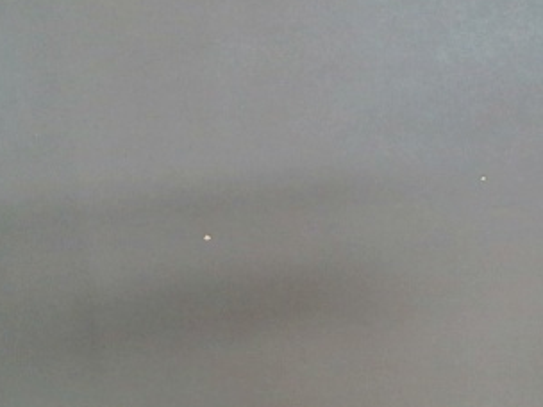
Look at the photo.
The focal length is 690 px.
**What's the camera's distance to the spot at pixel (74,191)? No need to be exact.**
0.64 m or so.

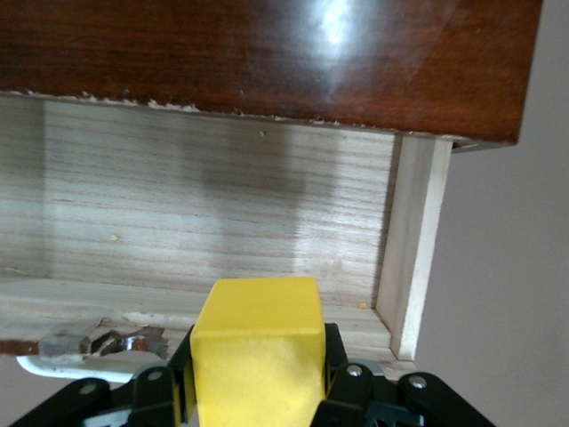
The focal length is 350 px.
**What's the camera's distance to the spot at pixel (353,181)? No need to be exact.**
0.24 m or so.

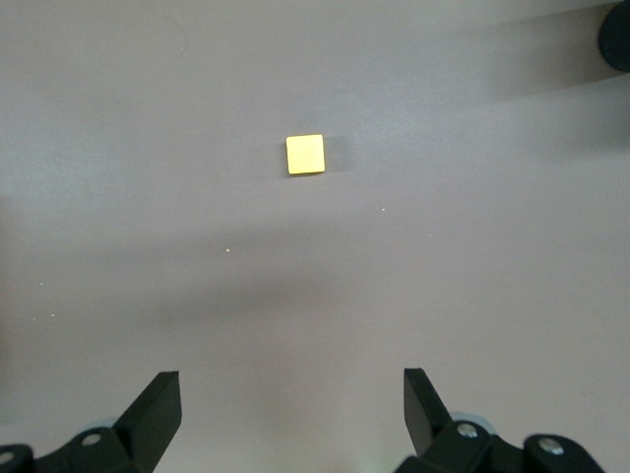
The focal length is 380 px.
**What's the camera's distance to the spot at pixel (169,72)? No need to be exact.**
0.55 m or so.

